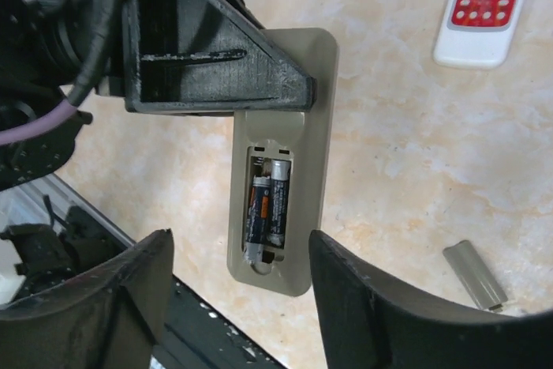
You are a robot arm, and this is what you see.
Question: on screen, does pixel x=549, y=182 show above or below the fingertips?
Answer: above

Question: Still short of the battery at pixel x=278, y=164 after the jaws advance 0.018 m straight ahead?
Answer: yep

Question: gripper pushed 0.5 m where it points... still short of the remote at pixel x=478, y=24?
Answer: nope

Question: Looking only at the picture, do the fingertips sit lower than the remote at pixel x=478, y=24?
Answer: yep

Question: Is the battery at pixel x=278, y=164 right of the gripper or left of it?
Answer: right

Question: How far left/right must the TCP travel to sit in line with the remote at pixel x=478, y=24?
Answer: right by 0.196 m

